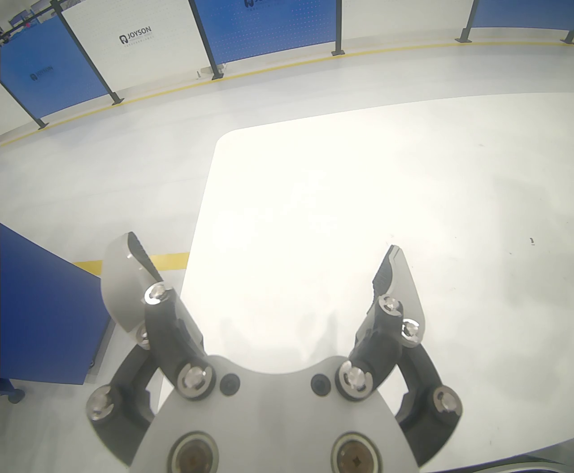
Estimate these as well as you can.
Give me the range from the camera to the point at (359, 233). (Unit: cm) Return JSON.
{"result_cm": 30.6}
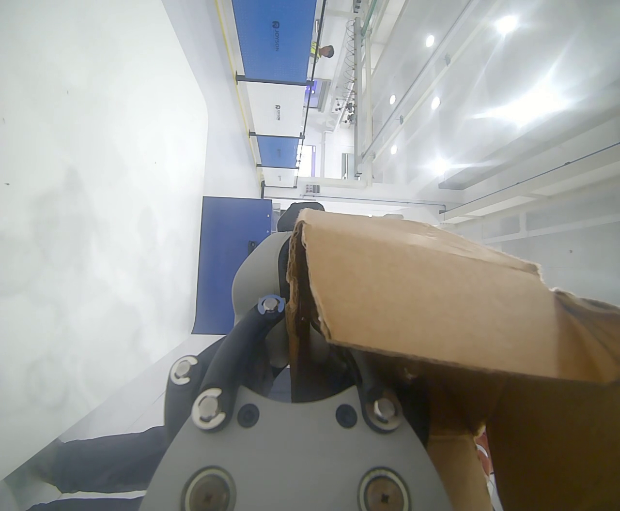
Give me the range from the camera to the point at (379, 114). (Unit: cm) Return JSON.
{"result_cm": 552.0}
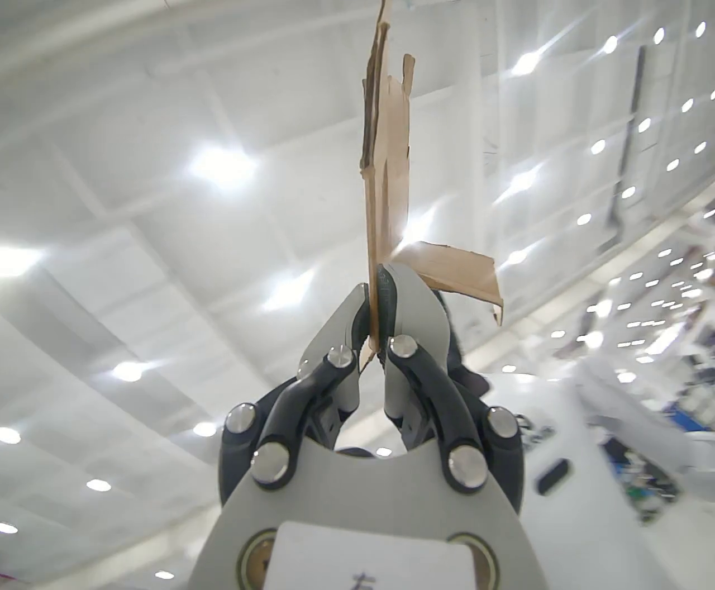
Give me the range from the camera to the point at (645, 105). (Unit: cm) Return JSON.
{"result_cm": 384.4}
